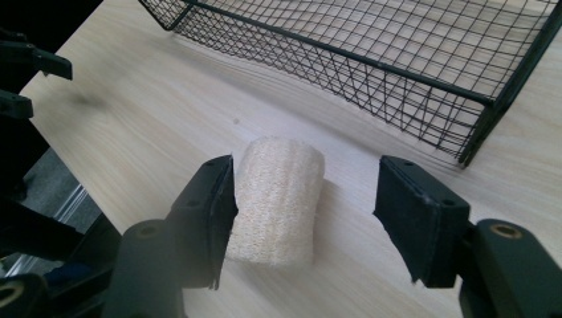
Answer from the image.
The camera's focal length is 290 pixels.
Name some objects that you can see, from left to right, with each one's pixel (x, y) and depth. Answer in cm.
1. beige loofah sponge: [279, 180], 17.2 cm
2. black wire basket: [443, 73], 22.4 cm

